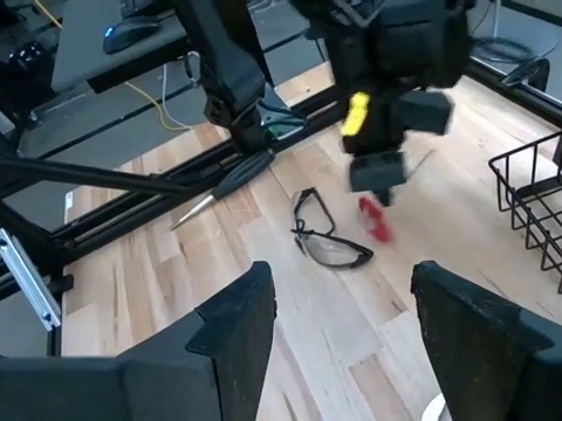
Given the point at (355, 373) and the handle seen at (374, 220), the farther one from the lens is the handle seen at (374, 220).
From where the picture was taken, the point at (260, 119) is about 61.1 cm away.
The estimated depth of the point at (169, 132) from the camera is 233.1 cm.
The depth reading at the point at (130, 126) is 252.7 cm.
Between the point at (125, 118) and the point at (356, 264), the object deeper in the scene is the point at (125, 118).
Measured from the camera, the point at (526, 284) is 36.9 cm away.
